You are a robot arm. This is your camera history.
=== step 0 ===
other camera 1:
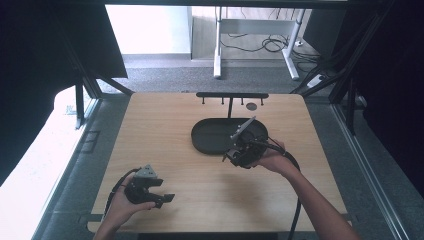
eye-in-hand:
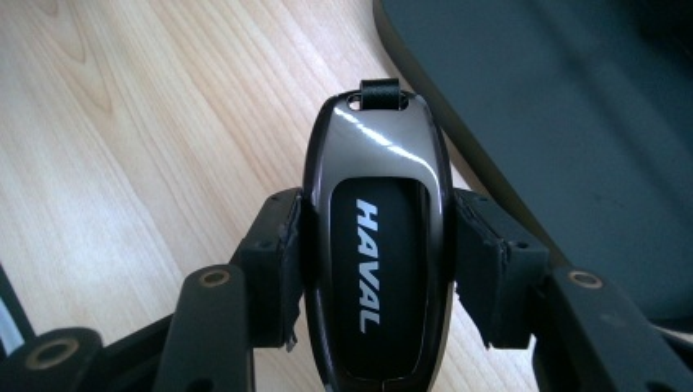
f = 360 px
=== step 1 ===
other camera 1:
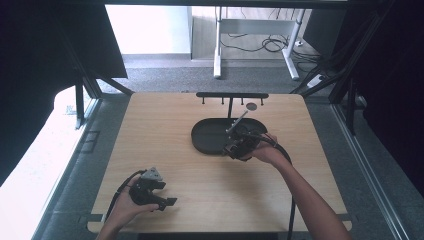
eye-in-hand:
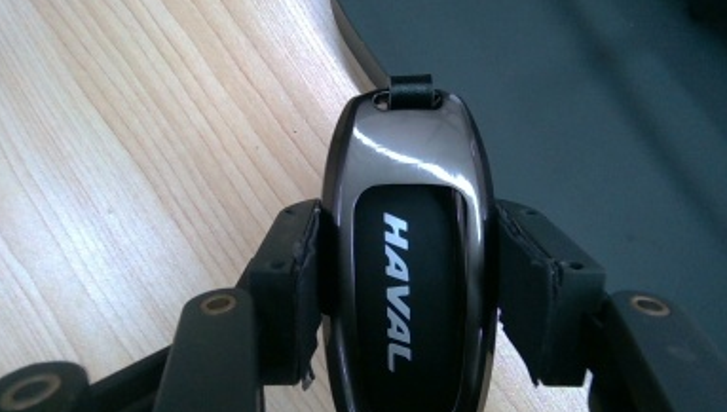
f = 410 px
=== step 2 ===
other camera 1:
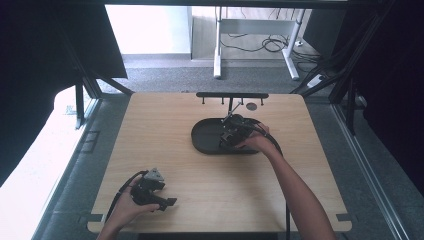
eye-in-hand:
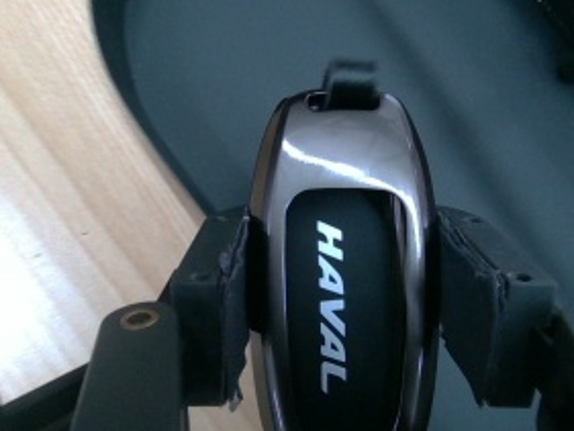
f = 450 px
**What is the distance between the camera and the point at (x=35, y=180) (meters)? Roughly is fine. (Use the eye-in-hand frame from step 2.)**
0.17 m.

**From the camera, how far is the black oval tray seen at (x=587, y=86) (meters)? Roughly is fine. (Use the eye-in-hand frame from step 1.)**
0.19 m.

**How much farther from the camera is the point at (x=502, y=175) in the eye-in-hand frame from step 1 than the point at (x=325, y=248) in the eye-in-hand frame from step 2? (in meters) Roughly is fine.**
0.10 m.

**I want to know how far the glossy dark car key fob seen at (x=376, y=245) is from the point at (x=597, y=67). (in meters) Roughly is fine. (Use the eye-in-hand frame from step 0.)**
0.22 m.

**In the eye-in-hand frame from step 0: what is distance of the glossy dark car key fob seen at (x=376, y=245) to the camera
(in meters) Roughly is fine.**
0.09 m.

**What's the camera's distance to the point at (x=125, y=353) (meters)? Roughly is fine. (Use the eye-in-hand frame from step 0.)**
0.06 m.

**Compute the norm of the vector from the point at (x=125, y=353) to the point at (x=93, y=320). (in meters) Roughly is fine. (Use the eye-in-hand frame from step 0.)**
0.19 m.

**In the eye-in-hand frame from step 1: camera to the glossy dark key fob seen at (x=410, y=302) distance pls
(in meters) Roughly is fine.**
0.09 m.

